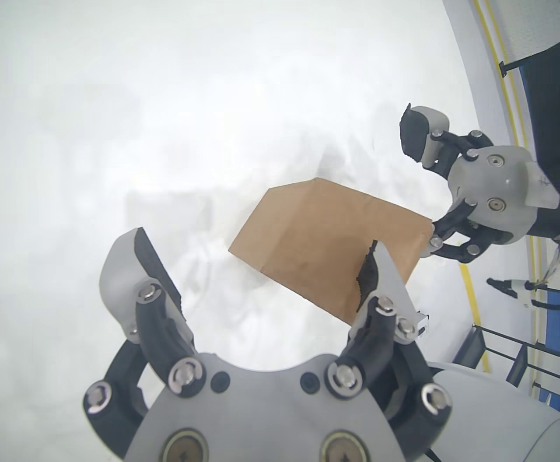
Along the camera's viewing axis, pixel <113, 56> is 151 mm out.
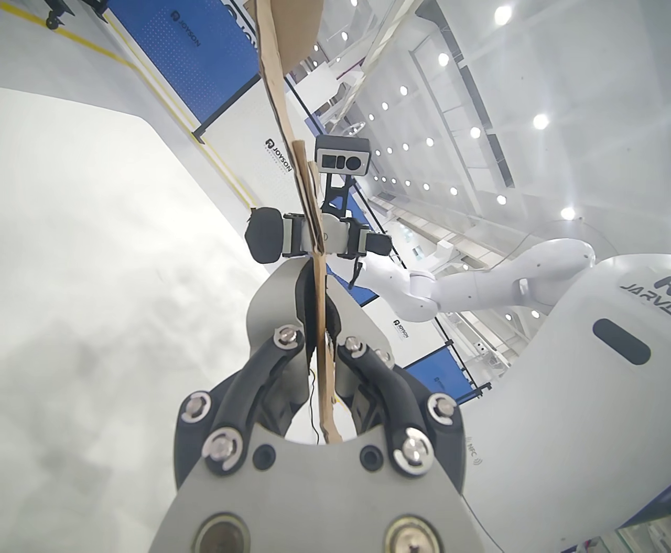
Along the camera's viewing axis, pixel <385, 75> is 6017 mm out.
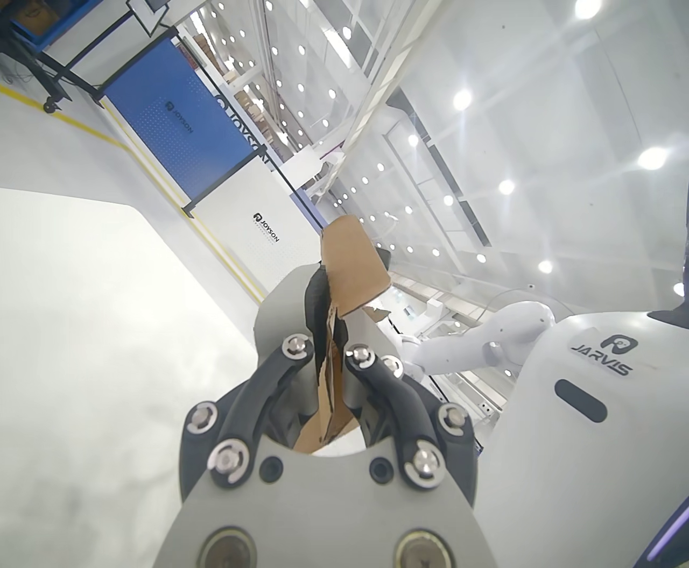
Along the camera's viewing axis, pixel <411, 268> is 8151 mm out.
